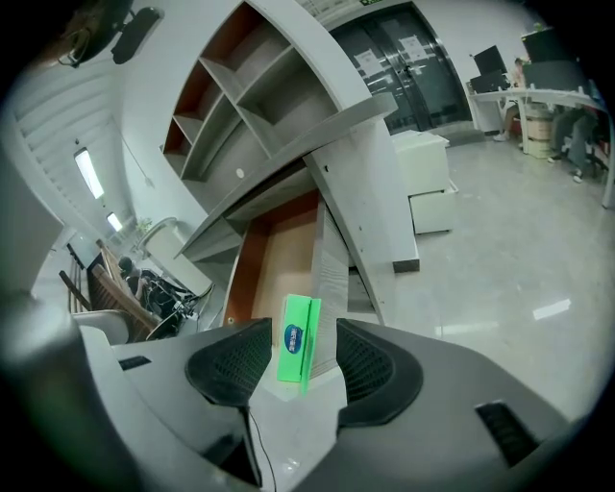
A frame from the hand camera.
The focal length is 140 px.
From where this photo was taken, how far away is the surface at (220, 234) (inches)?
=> Looking through the camera, the surface at (220, 234) is about 12.2 in away.
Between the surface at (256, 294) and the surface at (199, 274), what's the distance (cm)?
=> Between the surface at (256, 294) and the surface at (199, 274), the distance is 135.4 cm.
